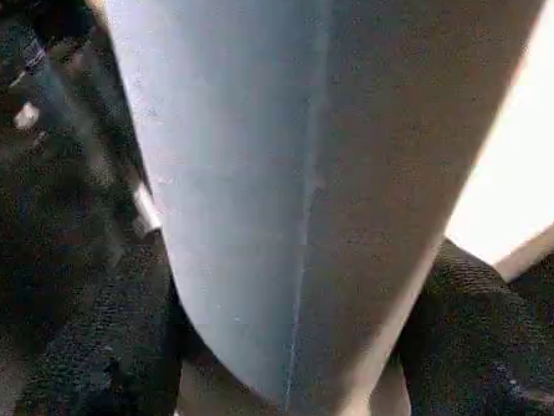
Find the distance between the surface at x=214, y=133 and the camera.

2.0 inches

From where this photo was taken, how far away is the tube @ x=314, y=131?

1.9 inches

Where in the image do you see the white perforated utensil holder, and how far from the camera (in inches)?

This photo doesn't show any white perforated utensil holder.

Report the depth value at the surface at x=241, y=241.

2.4 inches

